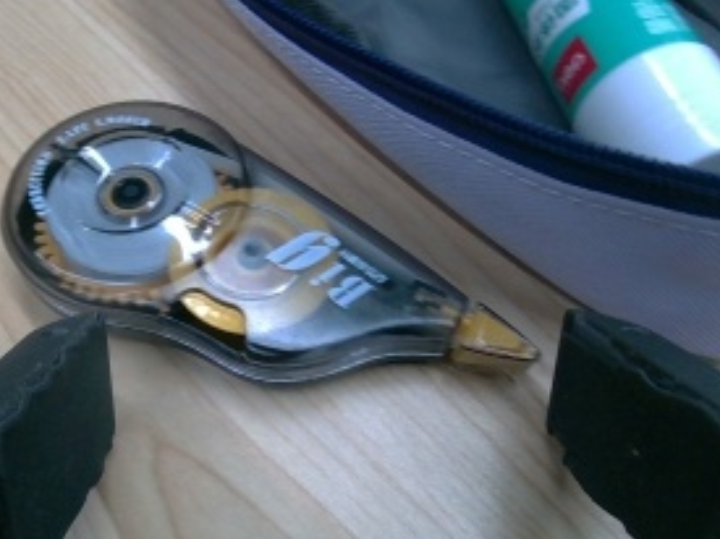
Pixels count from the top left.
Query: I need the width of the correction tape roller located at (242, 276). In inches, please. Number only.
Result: 1.6
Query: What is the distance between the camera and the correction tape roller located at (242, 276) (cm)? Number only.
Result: 10.1
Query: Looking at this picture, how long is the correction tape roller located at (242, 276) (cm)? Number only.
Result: 10.4
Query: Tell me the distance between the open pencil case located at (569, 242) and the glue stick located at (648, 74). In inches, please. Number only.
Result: 1.3
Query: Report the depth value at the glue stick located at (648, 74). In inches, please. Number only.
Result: 3.9
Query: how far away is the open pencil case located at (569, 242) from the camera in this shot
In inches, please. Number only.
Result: 3.8
